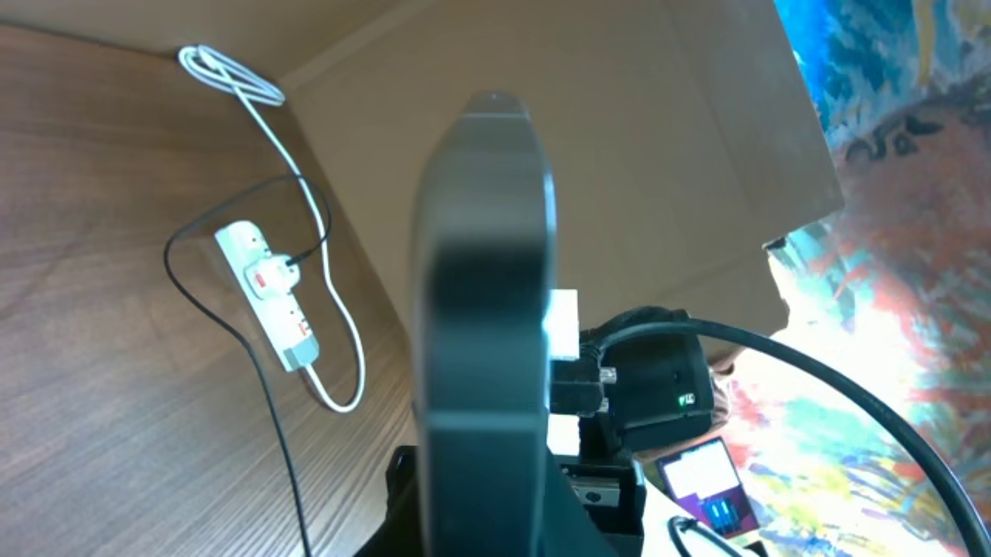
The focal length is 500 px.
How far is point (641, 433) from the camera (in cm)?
26.2
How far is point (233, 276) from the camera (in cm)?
62.4
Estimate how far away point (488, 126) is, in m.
0.067
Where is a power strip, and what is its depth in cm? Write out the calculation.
Pixel: (267, 277)
Edges: (240, 222), (313, 360)
Apparent size = √((313 − 240)² + (360 − 222)²) = 156 px
Real size ≈ 20.1 cm
Distance = focal length × real size ÷ apparent size = 500 × 20.1 ÷ 156 = 64.4 cm
